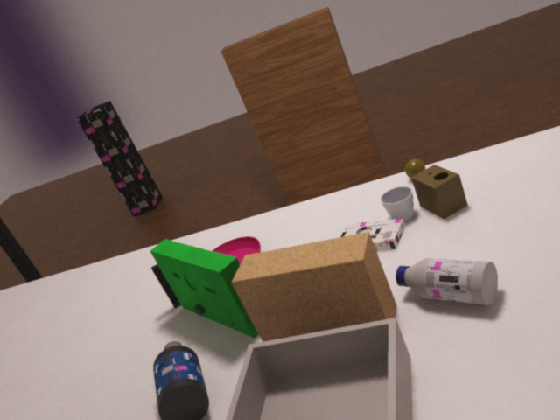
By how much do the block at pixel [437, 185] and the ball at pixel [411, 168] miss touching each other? 75 mm
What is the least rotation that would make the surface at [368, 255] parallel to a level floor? 89 deg
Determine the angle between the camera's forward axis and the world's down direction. 65 deg
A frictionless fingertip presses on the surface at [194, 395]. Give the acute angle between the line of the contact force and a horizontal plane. 0 deg
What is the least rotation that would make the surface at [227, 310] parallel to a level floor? 90 deg
